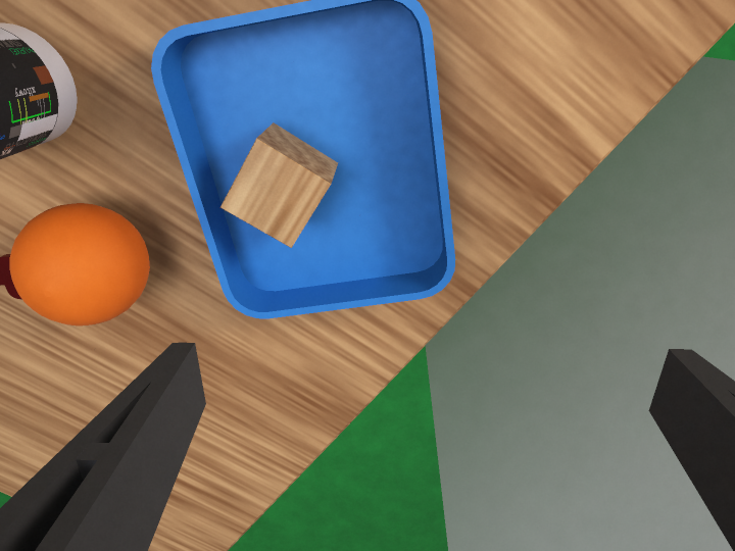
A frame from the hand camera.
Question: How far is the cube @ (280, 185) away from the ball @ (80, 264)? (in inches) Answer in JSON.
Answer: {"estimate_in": 3.6}

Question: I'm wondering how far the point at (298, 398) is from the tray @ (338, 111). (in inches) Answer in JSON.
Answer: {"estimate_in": 6.6}

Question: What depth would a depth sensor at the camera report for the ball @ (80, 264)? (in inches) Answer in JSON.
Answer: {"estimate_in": 8.5}

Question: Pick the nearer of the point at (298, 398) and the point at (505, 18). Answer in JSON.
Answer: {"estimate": "point at (505, 18)"}

